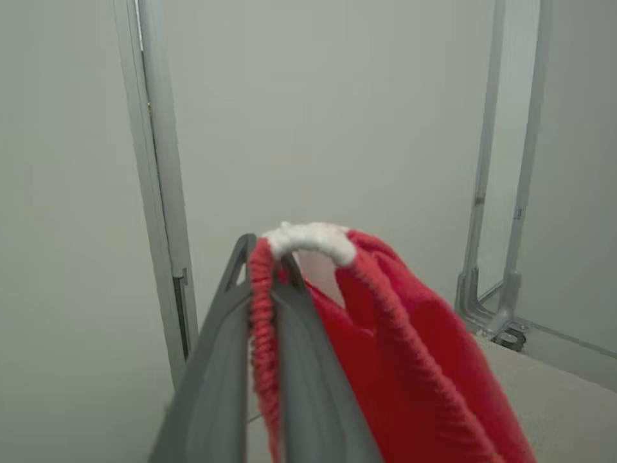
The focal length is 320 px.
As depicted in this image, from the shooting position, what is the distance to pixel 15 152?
0.295 metres

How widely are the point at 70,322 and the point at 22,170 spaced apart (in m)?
0.199

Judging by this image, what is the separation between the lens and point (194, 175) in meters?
0.429

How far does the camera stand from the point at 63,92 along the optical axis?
1.021ft

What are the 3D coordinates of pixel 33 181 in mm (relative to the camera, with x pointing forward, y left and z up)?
(312, 309, 56)

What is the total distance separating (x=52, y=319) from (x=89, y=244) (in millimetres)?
106

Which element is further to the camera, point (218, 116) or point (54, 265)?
point (218, 116)

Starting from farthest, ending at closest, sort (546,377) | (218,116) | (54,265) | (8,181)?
(546,377), (218,116), (54,265), (8,181)

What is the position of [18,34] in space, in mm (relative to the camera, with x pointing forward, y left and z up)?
(273, 299, 205)

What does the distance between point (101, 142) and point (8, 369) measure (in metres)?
0.304

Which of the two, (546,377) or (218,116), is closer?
(218,116)

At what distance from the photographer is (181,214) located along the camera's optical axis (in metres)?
0.434

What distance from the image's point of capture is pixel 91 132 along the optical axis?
0.338 meters

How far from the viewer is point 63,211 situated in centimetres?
33.7

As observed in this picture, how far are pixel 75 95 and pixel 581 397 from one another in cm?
81.6

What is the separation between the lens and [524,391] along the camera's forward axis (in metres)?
0.521

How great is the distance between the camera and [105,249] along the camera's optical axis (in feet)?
1.240
